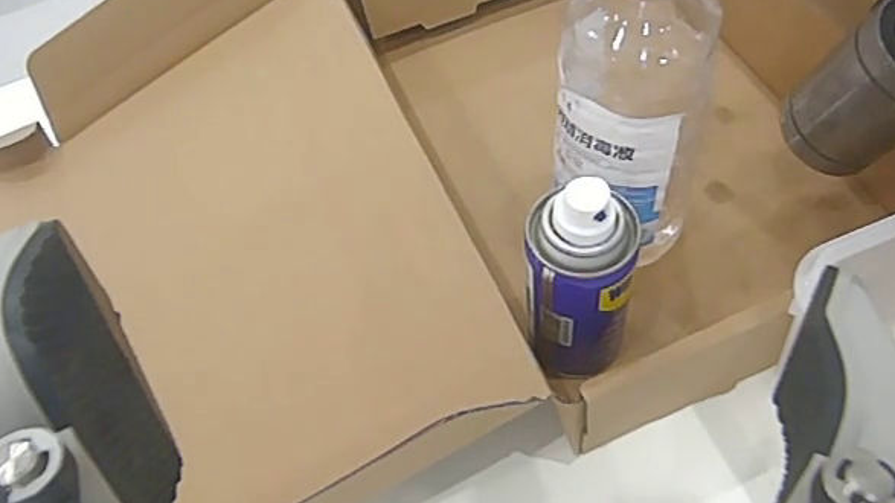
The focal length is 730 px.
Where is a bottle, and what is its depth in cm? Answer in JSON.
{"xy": [642, 31], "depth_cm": 26.3}
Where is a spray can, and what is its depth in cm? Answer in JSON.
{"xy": [581, 237], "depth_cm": 26.5}
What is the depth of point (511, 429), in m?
0.33
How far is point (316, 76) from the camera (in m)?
0.40
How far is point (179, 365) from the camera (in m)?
0.34
